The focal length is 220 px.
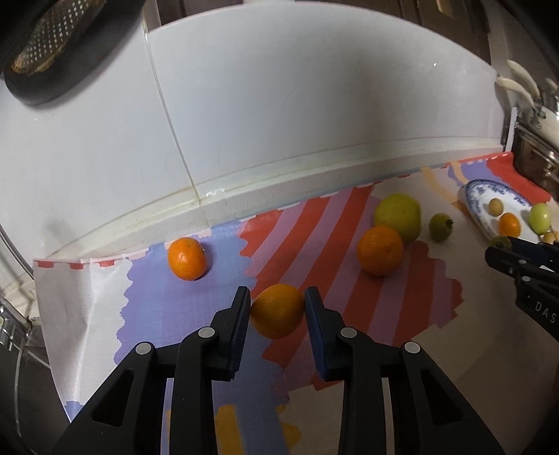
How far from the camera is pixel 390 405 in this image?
9.0cm

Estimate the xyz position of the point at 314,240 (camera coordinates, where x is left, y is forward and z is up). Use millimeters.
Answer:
(-38, 215, -3)

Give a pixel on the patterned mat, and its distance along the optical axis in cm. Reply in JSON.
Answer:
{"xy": [174, 315], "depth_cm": 17.4}

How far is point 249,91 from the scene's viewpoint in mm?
173

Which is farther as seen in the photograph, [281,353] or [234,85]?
[234,85]

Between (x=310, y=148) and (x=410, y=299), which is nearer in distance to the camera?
(x=410, y=299)

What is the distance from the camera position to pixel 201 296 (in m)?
0.186

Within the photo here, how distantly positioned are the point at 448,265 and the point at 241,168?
0.780 ft

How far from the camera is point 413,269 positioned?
16.5cm

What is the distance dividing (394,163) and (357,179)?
2.53 inches

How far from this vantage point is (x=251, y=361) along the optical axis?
13.6cm

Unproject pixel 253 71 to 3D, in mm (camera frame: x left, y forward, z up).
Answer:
(23, 160, 159)

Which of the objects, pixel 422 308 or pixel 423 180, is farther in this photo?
pixel 423 180

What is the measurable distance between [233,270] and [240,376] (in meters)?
0.102

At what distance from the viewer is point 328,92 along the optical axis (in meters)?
0.189

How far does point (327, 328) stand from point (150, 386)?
73 millimetres

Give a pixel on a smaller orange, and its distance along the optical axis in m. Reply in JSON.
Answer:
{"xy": [187, 258], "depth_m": 0.182}

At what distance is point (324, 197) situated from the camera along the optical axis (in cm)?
24.9

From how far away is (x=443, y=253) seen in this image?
0.168 m
